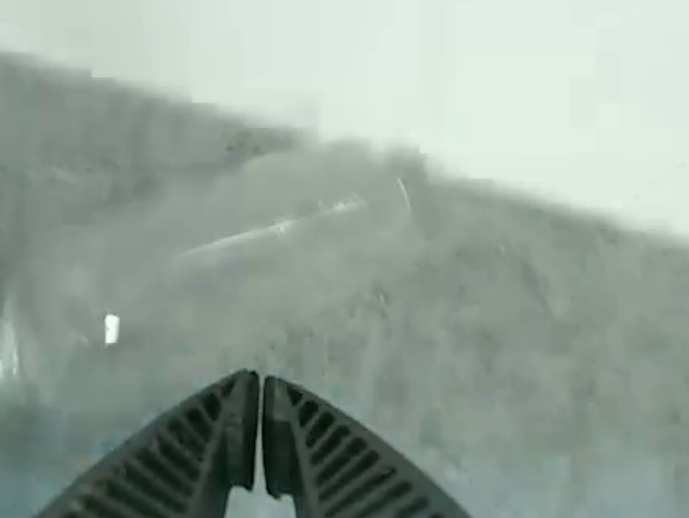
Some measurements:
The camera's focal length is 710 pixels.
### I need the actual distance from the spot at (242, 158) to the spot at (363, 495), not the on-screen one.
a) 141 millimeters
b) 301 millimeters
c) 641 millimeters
a

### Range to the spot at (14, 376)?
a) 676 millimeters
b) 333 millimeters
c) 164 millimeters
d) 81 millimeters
c

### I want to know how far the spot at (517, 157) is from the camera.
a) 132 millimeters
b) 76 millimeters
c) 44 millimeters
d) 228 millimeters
d

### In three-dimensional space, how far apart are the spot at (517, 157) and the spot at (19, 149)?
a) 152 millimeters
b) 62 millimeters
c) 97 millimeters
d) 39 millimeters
a

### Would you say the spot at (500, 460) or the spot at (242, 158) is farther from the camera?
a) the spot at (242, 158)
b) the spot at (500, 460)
a

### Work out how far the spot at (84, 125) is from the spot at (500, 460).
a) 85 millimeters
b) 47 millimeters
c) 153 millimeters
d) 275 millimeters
c

